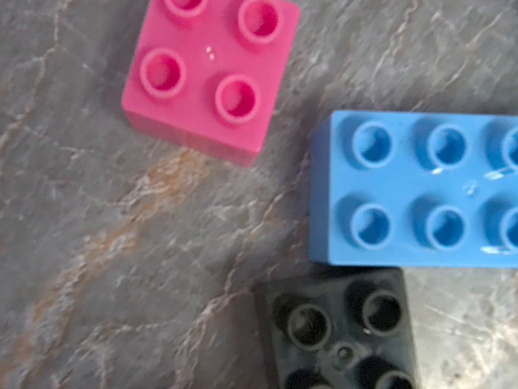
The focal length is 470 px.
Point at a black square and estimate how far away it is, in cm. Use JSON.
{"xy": [336, 323], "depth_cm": 10.4}
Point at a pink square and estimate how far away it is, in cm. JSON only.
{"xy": [216, 34], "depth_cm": 10.1}
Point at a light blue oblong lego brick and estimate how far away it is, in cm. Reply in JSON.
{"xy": [433, 190], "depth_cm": 10.5}
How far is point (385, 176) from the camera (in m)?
0.104
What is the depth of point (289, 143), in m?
0.121
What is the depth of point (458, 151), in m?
0.103
